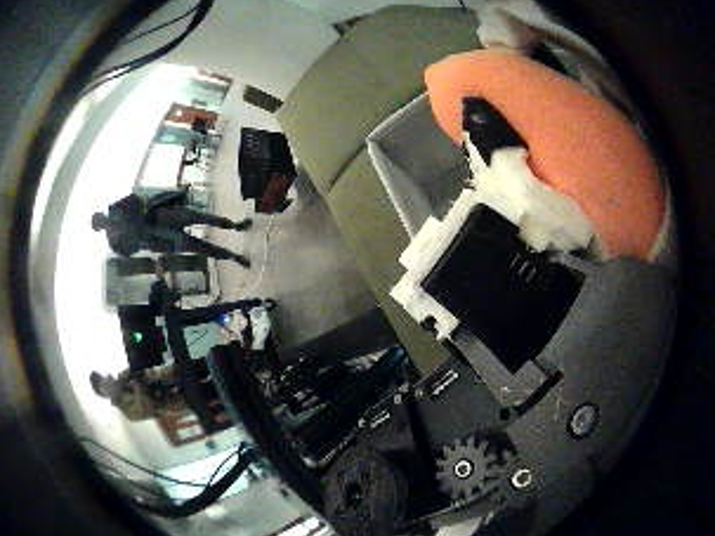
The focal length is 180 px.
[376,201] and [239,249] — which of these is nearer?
[376,201]

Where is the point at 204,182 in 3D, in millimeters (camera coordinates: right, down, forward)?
(-4062, -2251, 3362)

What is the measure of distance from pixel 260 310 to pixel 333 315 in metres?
0.58

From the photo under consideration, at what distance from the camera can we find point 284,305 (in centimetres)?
142.2

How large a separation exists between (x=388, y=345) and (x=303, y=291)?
932 mm

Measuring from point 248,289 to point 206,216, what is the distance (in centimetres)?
94.8

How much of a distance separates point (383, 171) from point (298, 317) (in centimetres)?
136.2

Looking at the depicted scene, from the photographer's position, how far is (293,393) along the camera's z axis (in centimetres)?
42.1

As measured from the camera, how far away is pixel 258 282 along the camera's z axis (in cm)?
168.5

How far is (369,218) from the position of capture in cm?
35.5

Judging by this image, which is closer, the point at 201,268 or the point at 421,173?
the point at 421,173

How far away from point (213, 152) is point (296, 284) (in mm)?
5055

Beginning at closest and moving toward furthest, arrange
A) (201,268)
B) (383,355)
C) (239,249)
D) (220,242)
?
(383,355)
(239,249)
(220,242)
(201,268)

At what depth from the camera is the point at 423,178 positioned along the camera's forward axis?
229mm

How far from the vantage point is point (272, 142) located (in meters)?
0.81

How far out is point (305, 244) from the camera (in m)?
1.21

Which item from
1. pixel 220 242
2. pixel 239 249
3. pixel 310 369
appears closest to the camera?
pixel 310 369

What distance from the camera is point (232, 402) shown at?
0.17m

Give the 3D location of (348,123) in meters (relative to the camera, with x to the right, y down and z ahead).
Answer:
(-0.023, -0.359, 0.359)

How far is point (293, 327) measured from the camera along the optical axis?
136.4cm

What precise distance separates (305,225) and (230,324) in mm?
1039

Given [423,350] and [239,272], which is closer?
[423,350]

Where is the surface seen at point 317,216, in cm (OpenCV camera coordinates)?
(-26.6, -34.5, 112.2)
